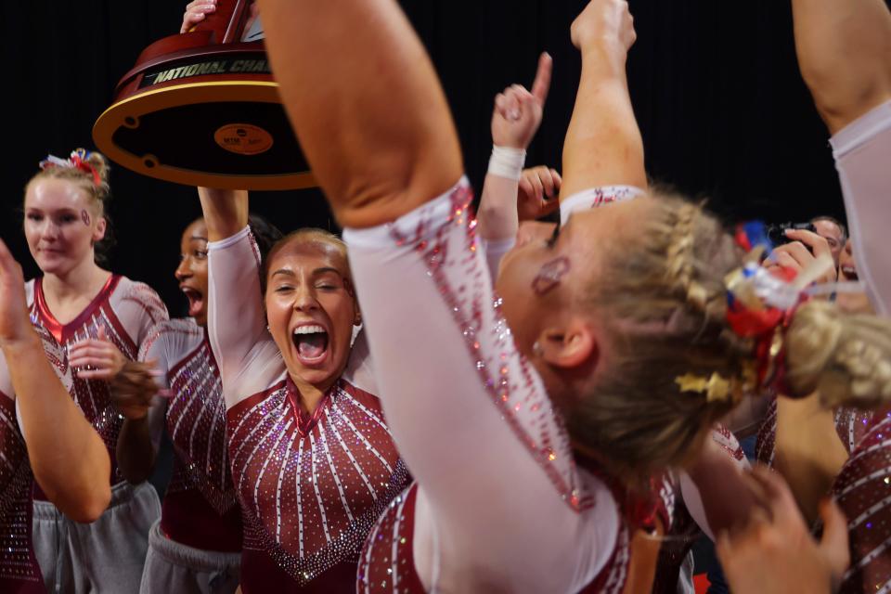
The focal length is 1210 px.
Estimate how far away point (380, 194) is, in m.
0.83
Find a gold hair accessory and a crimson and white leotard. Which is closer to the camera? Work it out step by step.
Gold hair accessory: at (710, 386), depth ≈ 94.1 cm
Crimson and white leotard: at (195, 440), depth ≈ 215.4 cm
Compare the depths: 94.1 < 215.4
Closer to the camera: gold hair accessory
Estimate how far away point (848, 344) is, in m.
0.94
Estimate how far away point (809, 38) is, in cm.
109.9
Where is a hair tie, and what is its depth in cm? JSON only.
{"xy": [758, 317], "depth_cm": 93.1}
